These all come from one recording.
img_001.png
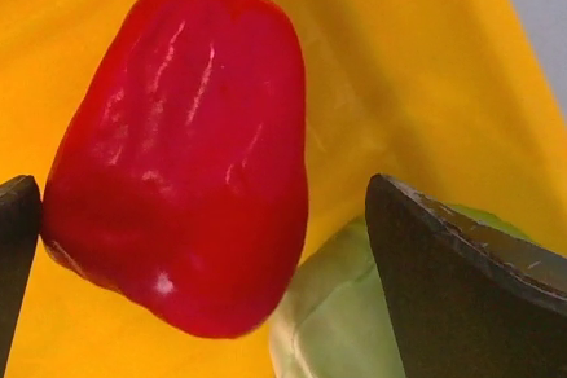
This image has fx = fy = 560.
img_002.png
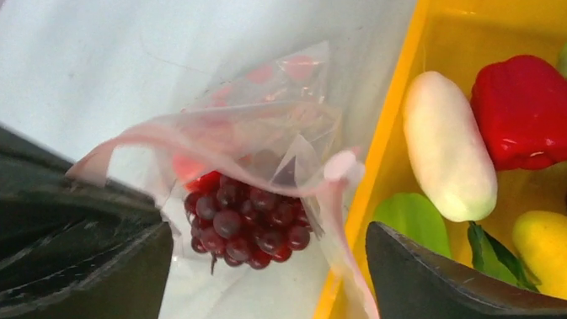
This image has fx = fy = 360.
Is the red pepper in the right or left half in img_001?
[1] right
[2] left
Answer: 2
